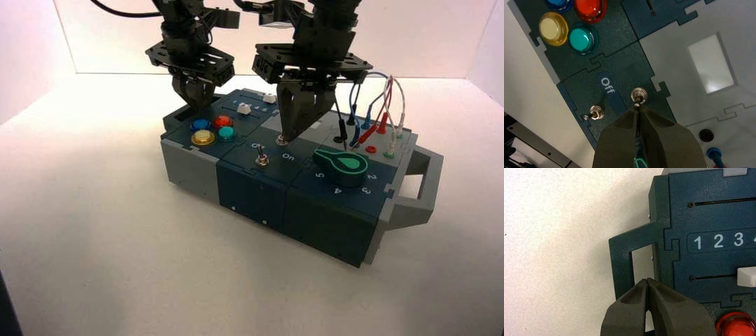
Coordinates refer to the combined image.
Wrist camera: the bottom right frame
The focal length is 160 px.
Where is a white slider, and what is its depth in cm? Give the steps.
Location: (755, 276)
Edges: (753, 266), (754, 287)
Size in the image = √((754 - 753)² + (287 - 266)²) = 21 px
Physical size ≈ 1.5 cm
Distance from the camera = focal length × physical size / size in the image = 160 × 1.5 / 21 = 11.4 cm
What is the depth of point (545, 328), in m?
0.23
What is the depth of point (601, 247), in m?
0.20
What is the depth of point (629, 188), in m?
0.18
